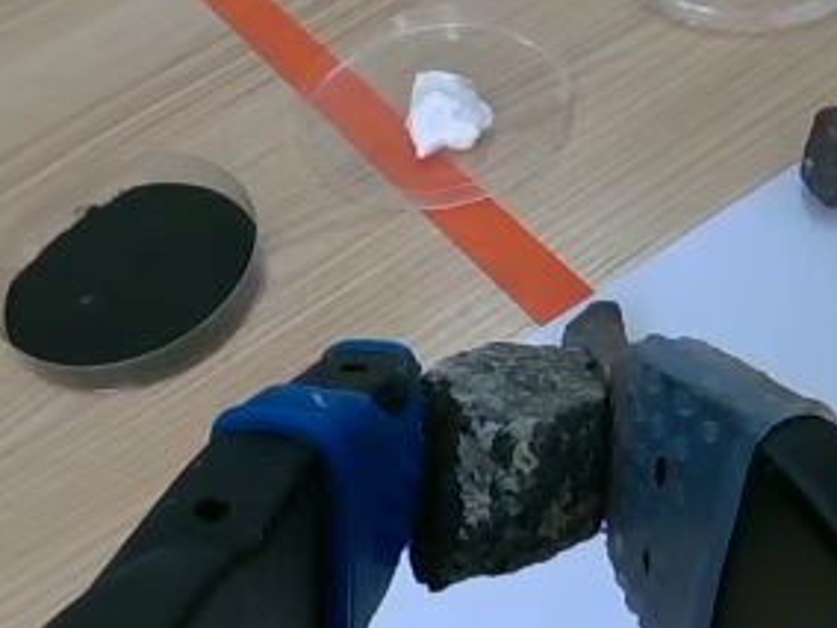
The real-world width of the rough grey-brown stone is close to 23 mm.
